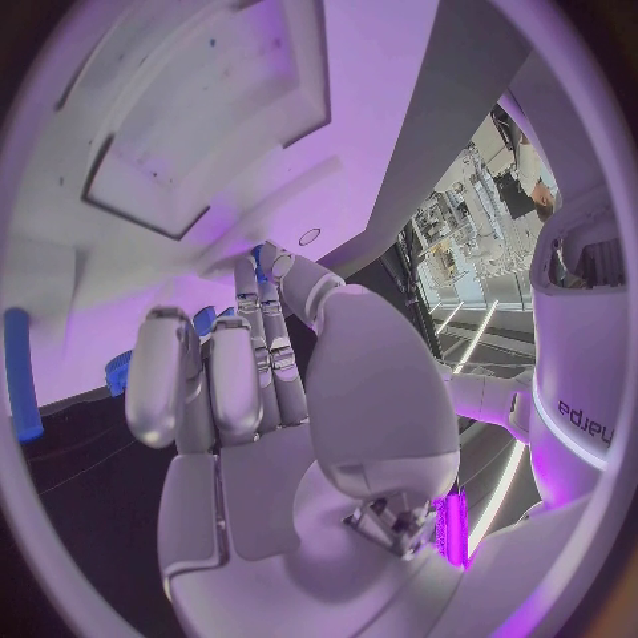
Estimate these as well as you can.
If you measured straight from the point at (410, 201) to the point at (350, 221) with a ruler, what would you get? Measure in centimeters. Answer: roughly 13.5 cm
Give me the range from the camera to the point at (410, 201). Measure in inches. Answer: The depth is 9.4 in.
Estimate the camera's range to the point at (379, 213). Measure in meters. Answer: It's 0.223 m away.
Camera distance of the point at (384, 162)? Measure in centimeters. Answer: Around 11.8 cm.
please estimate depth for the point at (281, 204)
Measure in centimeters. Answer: Its depth is about 10.1 cm.
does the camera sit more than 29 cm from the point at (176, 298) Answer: Nope
